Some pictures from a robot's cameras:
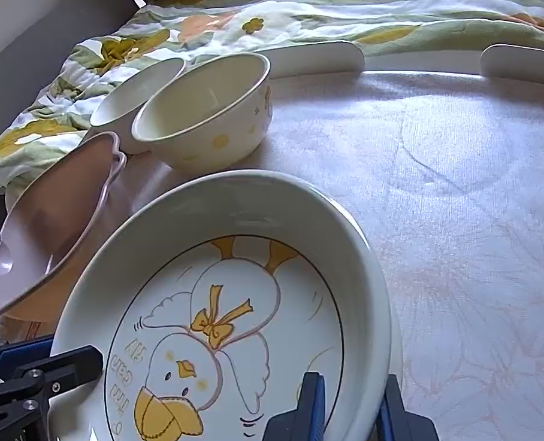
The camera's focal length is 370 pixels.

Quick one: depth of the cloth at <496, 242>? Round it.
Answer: 17 centimetres
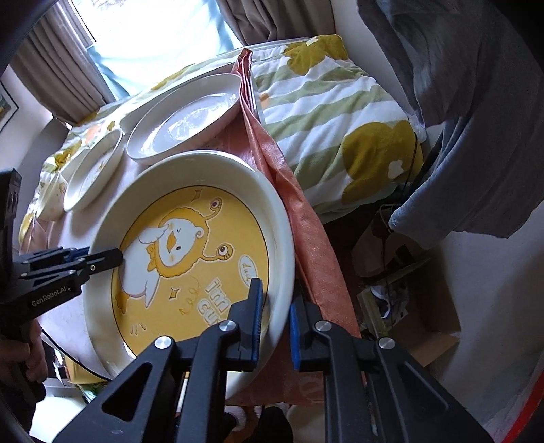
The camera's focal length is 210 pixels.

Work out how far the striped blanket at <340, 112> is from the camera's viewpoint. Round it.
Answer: 43 centimetres
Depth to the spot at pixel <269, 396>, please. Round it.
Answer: 11 centimetres
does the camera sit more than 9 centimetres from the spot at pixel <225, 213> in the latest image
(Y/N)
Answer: Y
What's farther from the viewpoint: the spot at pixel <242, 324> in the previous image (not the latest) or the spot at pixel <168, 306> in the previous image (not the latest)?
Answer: the spot at pixel <168, 306> in the previous image (not the latest)
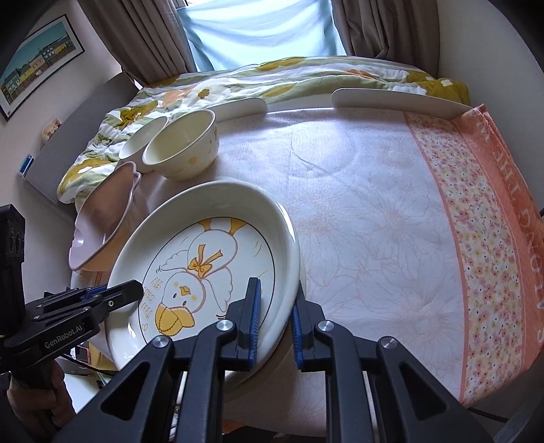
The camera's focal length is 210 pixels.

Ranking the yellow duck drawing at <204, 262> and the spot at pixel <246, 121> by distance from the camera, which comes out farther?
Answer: the spot at pixel <246, 121>
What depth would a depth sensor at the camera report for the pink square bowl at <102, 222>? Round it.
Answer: 26 centimetres
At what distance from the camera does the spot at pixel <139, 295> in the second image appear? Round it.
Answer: 15 centimetres
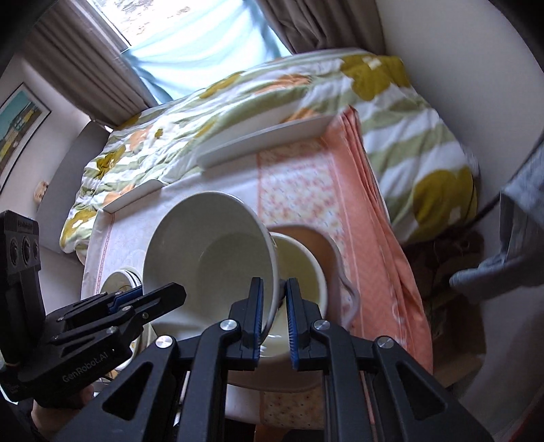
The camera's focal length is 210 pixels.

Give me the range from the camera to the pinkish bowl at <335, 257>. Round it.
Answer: 16 centimetres
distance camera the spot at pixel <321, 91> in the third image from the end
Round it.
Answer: 48 centimetres
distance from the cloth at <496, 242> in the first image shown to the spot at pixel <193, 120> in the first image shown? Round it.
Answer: 26 centimetres
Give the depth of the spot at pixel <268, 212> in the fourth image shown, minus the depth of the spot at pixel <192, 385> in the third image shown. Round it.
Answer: 23 centimetres
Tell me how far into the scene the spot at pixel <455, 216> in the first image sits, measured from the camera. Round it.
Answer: 19 centimetres
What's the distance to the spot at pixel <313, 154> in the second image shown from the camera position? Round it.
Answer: 42 centimetres
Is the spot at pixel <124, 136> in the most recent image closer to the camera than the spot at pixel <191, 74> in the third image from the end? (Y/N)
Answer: N
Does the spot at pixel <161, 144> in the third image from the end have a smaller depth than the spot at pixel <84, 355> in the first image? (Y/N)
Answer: N
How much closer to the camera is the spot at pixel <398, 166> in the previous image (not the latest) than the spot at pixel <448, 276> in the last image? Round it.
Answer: 32 centimetres
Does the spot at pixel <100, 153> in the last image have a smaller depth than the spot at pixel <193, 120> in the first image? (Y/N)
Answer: N
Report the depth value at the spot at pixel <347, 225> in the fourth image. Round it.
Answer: 23 centimetres
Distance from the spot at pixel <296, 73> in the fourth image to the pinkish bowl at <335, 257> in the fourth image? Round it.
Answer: 90 centimetres
